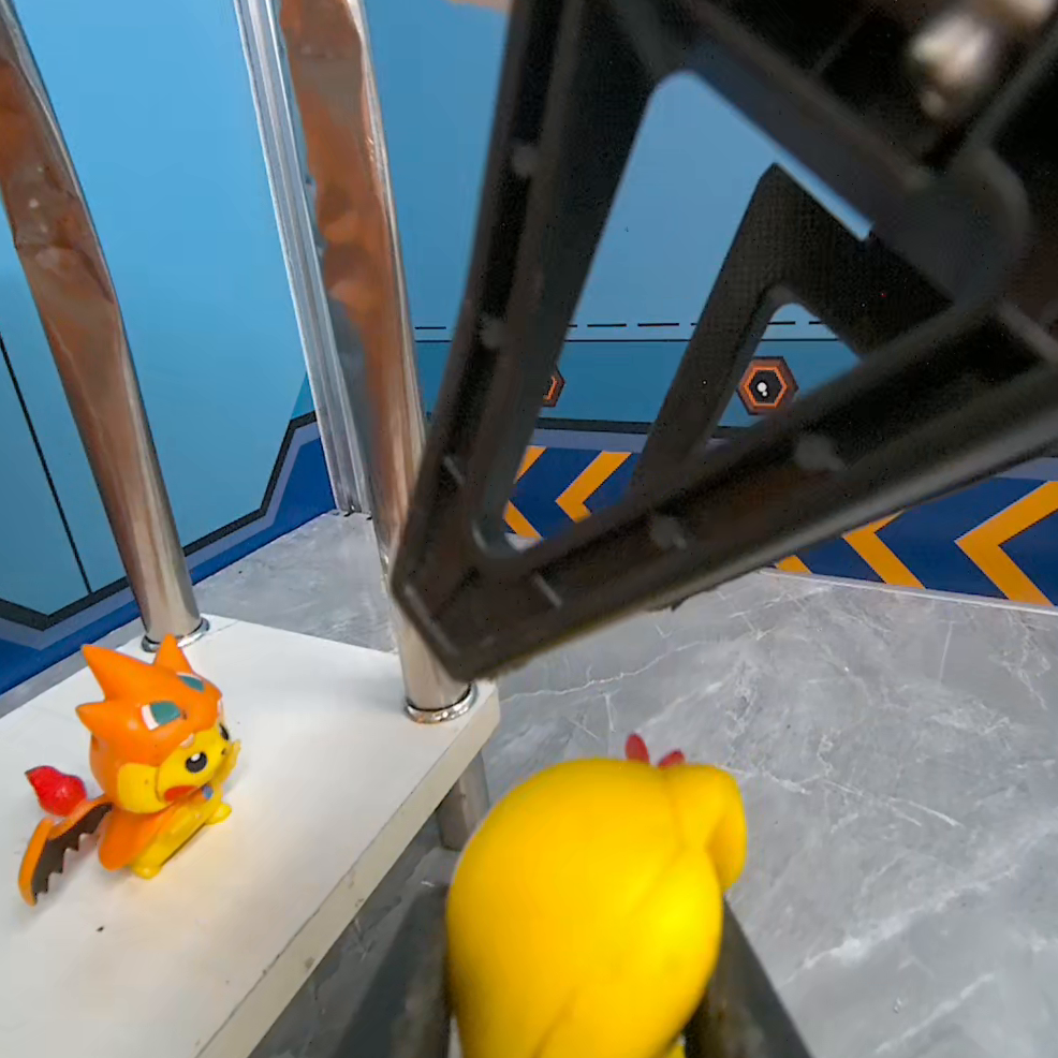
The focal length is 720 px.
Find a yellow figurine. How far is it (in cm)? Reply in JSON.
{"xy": [605, 860], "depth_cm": 7.4}
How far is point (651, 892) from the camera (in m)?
0.072
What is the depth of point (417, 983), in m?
0.071
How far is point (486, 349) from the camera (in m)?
0.076
